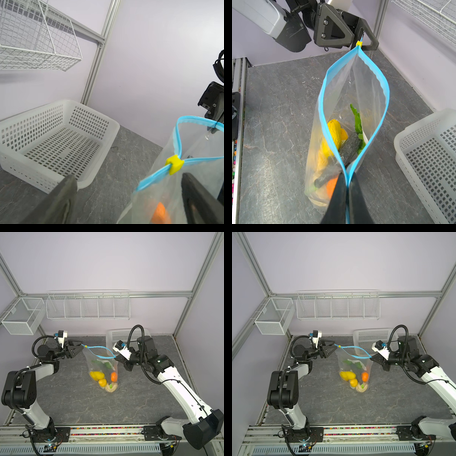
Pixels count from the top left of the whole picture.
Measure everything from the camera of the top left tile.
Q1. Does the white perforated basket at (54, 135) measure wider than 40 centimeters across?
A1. No.

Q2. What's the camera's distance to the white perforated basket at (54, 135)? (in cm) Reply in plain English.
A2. Seen from the camera, the white perforated basket at (54, 135) lies at a depth of 52.6 centimeters.

